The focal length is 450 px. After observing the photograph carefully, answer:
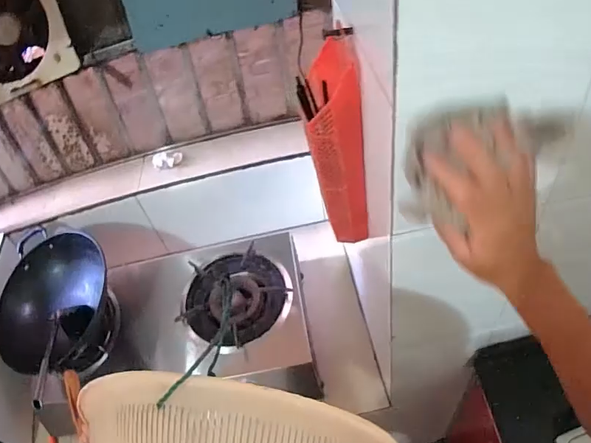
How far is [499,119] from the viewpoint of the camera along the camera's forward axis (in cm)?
31.9

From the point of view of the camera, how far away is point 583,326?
351 mm

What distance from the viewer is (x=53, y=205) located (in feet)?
3.287

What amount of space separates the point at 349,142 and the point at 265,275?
517 millimetres

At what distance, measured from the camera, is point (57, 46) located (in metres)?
0.799

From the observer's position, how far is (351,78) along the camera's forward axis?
42.1 centimetres

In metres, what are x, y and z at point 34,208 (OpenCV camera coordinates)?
(-0.669, -0.042, 1.009)

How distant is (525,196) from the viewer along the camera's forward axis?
34.8cm

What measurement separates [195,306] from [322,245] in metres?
0.355

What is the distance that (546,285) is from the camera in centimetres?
36.4

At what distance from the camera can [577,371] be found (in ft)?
1.127

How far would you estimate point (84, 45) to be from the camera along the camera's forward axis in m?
0.832

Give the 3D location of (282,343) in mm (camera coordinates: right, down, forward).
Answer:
(-29, 233, 855)

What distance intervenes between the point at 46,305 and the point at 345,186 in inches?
28.97

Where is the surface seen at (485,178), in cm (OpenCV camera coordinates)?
(15.2, -3.6, 34.1)
